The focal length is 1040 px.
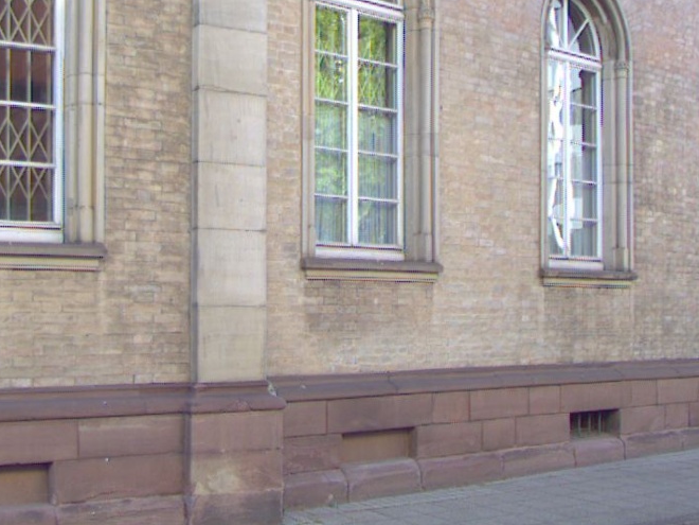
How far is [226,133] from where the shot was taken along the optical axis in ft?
23.1

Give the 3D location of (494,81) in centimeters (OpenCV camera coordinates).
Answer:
(125, -154, 959)

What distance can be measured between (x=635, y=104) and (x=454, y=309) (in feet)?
11.6

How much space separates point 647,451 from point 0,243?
703cm

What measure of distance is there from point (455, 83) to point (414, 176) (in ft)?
2.99

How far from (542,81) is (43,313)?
642 centimetres

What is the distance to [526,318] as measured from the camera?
9936mm

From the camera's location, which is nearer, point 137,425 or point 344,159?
point 137,425

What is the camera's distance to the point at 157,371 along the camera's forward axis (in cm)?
673

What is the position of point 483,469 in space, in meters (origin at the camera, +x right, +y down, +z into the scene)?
(1.12, 1.71, 9.18)

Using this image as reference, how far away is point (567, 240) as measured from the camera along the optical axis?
11038 mm

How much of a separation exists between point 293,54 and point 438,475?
3.50 metres

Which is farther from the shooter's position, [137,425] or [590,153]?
[590,153]

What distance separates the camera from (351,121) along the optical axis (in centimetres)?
888

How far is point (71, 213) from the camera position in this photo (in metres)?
6.44

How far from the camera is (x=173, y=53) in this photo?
6836mm

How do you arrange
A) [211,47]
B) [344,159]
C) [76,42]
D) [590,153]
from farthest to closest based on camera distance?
[590,153] → [344,159] → [211,47] → [76,42]

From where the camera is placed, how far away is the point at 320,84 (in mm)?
8801

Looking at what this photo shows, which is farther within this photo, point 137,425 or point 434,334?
point 434,334

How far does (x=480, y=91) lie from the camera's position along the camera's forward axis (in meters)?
9.54

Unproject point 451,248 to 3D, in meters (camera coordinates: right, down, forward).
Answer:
(0.85, -0.11, 9.18)

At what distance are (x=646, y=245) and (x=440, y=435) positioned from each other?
12.2 feet

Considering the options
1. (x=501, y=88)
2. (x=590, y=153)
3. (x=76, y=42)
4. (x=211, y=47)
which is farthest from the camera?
(x=590, y=153)
